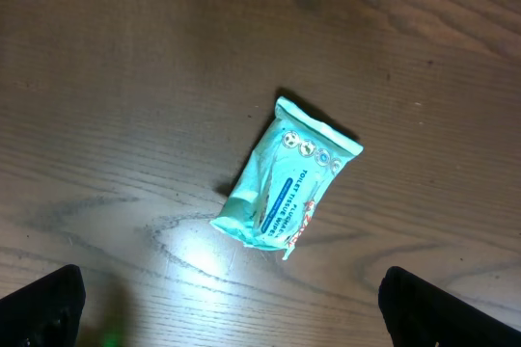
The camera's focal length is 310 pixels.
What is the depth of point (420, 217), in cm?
30.4
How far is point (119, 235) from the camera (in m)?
0.29
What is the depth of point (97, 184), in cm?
27.6
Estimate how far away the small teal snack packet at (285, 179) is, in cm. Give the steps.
Actual size ≈ 11.9 cm
Opposite edges: (245, 244), (321, 122)
Size in pixels = √((321 - 245)² + (244 - 122)²) = 144 px
Depth = focal length × actual size / size in pixels = 310 × 11.9 / 144 = 25.6 cm
